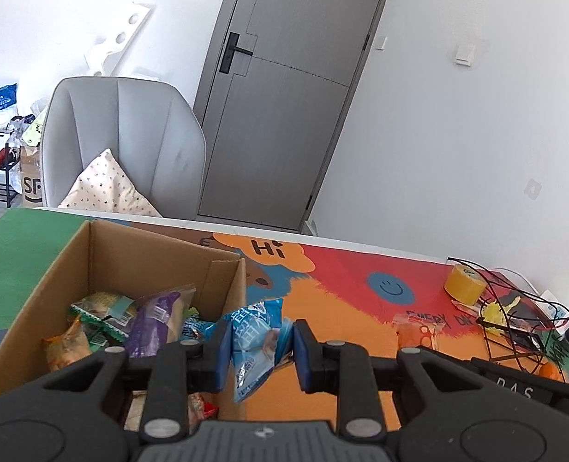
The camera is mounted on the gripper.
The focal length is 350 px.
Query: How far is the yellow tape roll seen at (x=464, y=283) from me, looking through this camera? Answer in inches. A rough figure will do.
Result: 22
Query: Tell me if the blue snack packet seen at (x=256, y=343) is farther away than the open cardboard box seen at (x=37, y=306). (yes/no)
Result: no
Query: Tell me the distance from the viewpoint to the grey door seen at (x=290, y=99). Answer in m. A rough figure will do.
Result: 1.78
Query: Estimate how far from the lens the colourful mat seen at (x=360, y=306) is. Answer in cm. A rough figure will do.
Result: 46
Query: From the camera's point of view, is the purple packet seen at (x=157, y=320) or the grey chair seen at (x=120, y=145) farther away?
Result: grey chair
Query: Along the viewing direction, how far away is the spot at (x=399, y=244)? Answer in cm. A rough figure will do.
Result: 133
